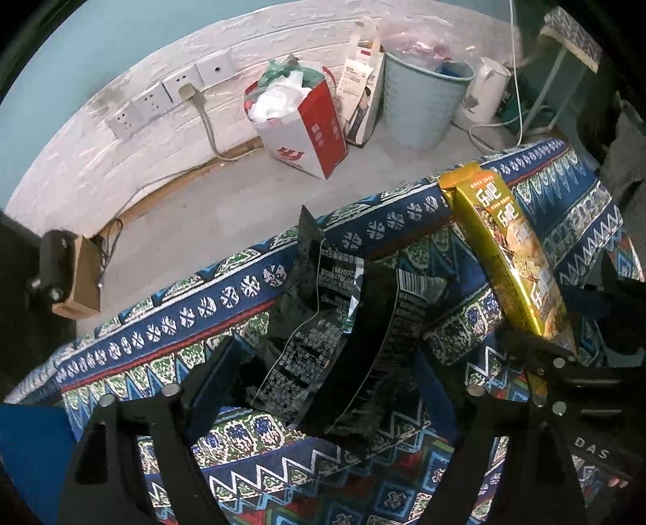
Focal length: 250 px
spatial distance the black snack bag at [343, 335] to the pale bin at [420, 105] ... 62 cm.
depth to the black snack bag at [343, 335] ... 9 cm.
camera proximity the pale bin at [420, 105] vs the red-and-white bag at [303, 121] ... The red-and-white bag.
